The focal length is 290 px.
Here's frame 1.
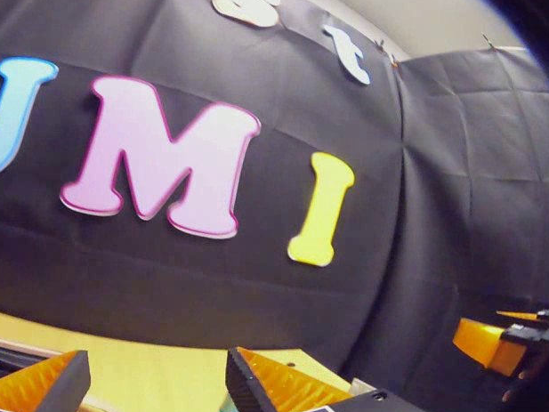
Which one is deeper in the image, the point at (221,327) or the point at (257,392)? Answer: The point at (221,327).
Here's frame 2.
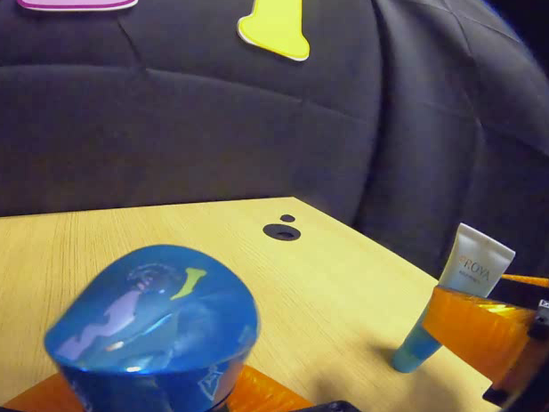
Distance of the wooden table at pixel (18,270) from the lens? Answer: About 18.6 centimetres.
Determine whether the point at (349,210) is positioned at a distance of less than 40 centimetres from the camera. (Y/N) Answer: N.
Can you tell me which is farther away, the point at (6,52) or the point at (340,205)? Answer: The point at (340,205).
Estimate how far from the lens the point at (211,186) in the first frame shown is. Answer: About 53.0 centimetres.
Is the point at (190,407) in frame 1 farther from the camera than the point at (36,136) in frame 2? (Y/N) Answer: Y.
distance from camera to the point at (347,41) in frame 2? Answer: About 46.0 centimetres.
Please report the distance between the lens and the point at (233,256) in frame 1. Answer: About 57.0 centimetres.
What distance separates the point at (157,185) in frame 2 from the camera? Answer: About 37.1 centimetres.
